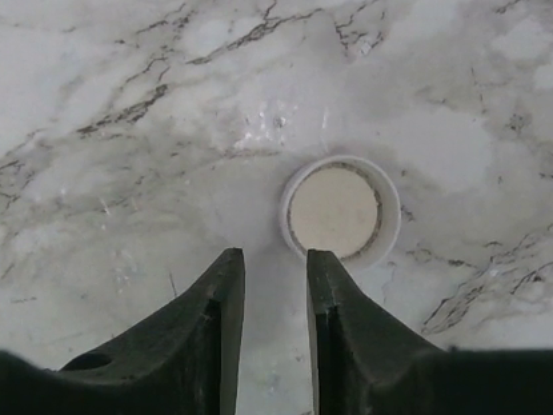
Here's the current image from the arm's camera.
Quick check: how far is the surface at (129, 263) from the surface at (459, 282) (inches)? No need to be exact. 5 in.
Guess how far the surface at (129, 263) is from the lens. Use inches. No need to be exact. 7 in.
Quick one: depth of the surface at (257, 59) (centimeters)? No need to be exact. 17 cm.
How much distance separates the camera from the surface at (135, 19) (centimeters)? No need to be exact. 16 cm.
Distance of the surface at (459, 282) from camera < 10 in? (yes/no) Yes.
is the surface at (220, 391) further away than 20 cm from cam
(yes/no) No.
